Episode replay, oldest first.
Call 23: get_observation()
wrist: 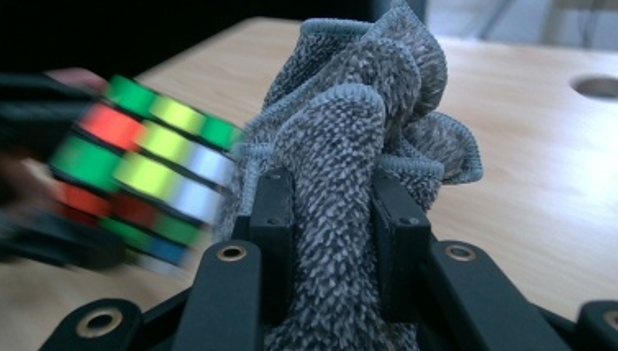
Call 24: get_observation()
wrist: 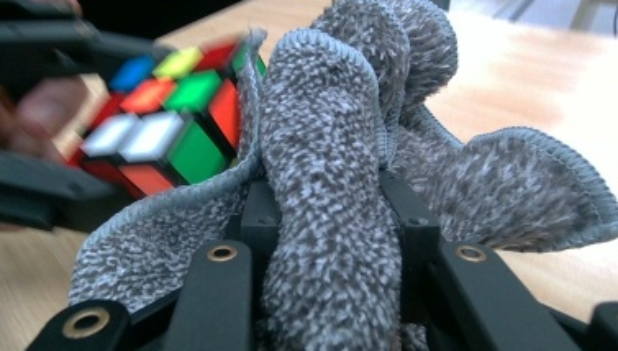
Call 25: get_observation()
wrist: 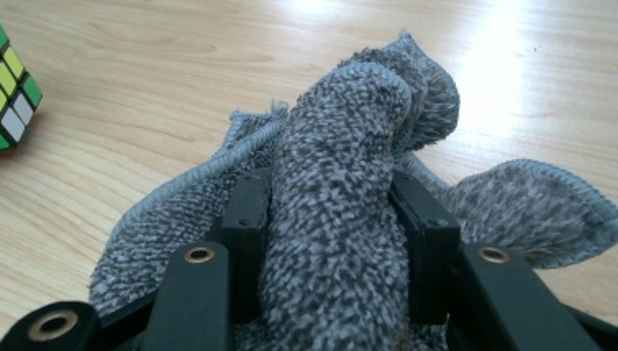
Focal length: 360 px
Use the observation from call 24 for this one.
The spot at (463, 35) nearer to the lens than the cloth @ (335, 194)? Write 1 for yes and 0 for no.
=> 0
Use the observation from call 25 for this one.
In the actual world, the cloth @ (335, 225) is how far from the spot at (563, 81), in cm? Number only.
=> 23.5
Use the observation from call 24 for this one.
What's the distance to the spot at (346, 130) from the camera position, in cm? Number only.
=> 8.3
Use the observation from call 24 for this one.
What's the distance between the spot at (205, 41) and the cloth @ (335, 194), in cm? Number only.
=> 48.6
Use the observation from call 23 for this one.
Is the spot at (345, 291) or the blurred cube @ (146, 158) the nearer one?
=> spot at (345, 291)
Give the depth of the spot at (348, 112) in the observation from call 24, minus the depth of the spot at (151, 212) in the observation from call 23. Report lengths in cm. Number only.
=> -5.8
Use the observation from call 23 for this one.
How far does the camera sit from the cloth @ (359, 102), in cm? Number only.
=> 9.3
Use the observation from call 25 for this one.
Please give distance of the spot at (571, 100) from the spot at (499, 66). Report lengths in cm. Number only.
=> 4.9
